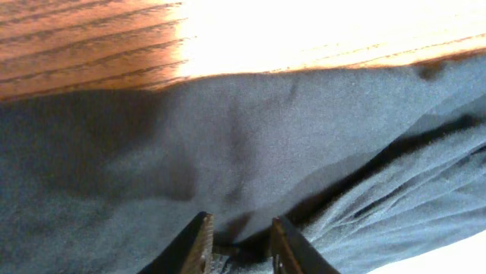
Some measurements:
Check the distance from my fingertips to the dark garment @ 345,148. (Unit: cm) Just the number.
7.1
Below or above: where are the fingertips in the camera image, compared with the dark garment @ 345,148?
below
